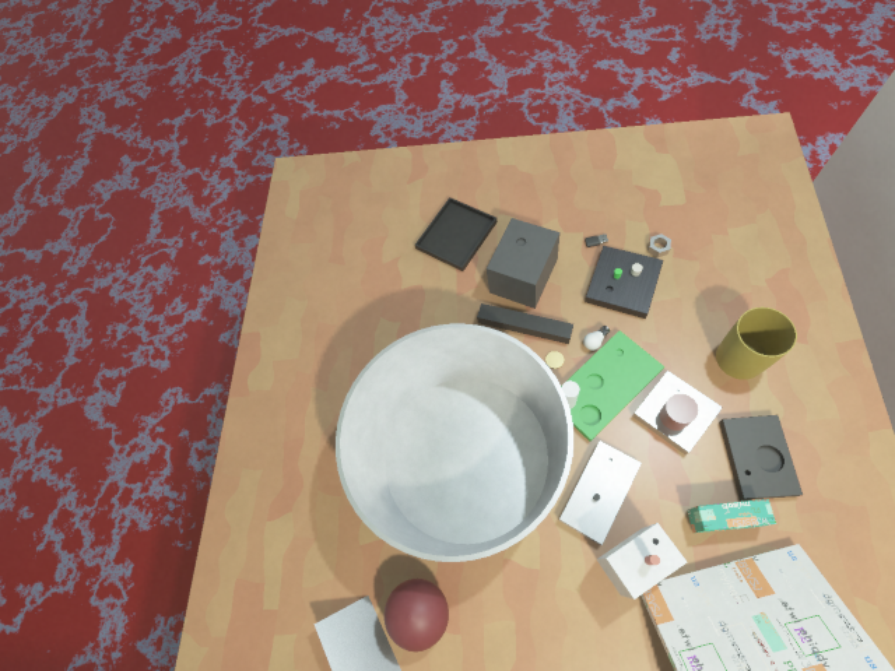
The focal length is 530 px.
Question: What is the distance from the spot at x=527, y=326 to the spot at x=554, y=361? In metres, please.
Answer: 0.06 m.

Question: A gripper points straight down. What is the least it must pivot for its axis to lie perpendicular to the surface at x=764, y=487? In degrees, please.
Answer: 0 deg.

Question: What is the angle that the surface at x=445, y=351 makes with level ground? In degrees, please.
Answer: 83 deg.

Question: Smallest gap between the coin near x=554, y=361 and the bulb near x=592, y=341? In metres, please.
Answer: 0.03 m.

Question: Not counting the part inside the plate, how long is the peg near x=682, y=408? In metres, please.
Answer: 0.03 m.

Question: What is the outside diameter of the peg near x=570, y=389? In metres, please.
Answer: 0.02 m.

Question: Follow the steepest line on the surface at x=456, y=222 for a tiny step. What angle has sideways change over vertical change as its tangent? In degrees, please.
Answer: 90 deg.

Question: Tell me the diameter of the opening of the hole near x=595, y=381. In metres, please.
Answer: 0.02 m.

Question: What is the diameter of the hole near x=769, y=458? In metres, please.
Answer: 0.03 m.

